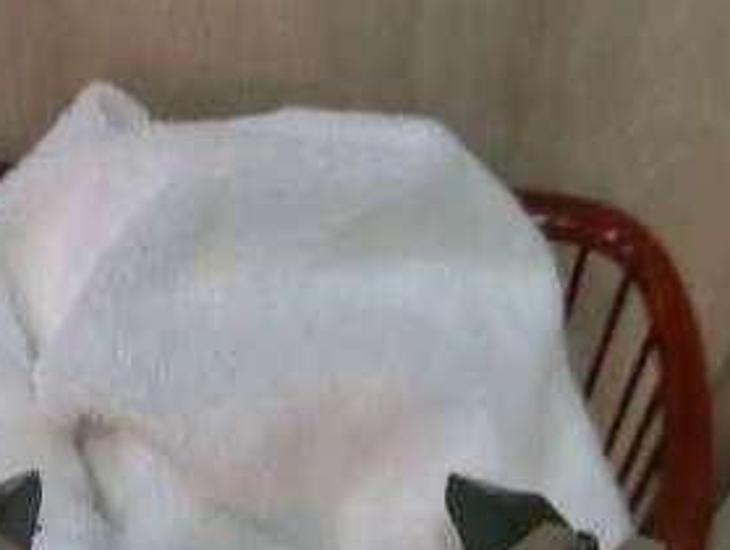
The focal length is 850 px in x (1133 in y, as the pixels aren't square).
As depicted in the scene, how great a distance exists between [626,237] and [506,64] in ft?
0.257

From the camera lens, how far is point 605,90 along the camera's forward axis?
33.0 centimetres

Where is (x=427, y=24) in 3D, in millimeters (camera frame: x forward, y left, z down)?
(312, -22, -68)

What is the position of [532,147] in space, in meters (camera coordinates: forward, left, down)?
(0.349, -0.064, -0.038)

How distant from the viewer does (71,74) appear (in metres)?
0.329

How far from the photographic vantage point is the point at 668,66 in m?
0.324

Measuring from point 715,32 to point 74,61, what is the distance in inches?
9.31

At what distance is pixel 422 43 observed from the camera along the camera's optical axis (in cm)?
31.7

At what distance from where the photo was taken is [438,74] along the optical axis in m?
0.326

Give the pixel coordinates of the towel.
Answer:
[249, 326]

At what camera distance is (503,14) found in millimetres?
309

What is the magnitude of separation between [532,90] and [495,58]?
0.059 ft

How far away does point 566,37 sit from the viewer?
0.316m

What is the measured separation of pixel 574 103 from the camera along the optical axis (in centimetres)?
33.5

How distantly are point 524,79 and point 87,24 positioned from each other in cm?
16.7
